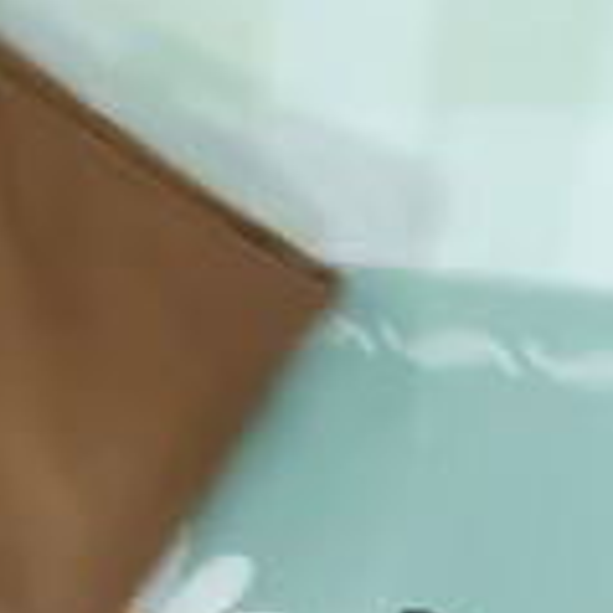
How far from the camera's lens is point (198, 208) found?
1.032 feet

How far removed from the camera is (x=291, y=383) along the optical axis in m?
0.32

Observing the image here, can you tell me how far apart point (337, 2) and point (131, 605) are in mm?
184

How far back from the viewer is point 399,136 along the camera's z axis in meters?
0.30

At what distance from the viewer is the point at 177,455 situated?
32.6 centimetres

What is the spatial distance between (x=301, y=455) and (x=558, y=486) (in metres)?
0.07

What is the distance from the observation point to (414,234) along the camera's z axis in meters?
0.30

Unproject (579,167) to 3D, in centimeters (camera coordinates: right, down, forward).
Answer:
(6.2, -3.1, 28.4)

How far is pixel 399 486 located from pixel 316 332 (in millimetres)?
46

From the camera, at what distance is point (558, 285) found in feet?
0.95

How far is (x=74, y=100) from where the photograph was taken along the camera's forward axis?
32.3cm

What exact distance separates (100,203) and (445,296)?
0.311 feet

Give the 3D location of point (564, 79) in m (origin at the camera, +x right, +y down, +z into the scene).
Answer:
(0.057, -0.051, 0.282)

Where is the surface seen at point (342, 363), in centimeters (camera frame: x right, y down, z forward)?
(0.9, 1.5, 31.4)

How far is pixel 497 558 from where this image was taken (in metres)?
0.31

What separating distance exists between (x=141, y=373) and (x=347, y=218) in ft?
0.23

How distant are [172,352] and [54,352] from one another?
0.115 feet

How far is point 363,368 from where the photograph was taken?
31.2 cm
